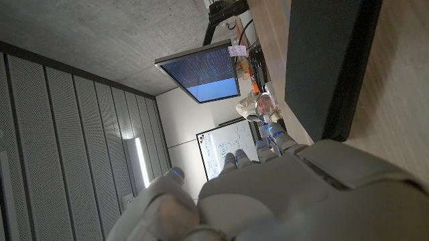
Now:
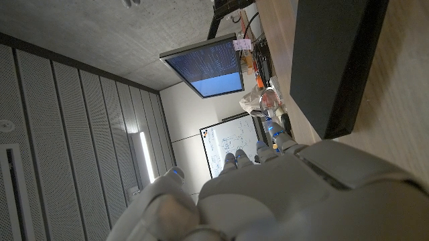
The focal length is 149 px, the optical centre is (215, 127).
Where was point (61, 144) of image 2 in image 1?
[52, 152]
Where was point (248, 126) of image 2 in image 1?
[244, 131]
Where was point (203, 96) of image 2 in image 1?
[199, 102]
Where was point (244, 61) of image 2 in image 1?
[240, 66]
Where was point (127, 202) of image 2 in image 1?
[121, 210]
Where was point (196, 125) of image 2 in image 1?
[193, 130]
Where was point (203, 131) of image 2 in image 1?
[199, 136]
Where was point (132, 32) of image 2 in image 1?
[128, 38]
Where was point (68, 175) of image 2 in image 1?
[59, 183]
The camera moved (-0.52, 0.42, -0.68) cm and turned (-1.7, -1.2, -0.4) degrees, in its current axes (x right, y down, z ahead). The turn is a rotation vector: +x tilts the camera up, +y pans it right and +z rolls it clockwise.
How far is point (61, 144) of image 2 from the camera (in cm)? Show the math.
Same point in image 1: (52, 152)
Lens distortion: small
Without the rotation = (52, 152) rotated by (1.7, 1.2, 0.4) degrees = (59, 146)
Disparity in x = 59 - 61 = -2 px, too small to triangulate
Depth by eye ~ 112.8 cm
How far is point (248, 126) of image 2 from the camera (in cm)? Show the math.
Same point in image 1: (244, 131)
Lens distortion: small
Without the rotation = (244, 131) rotated by (1.7, 1.2, 0.4) degrees = (247, 127)
Disparity in x = 247 - 248 = -1 px, too small to triangulate
Depth by eye ~ 195.2 cm
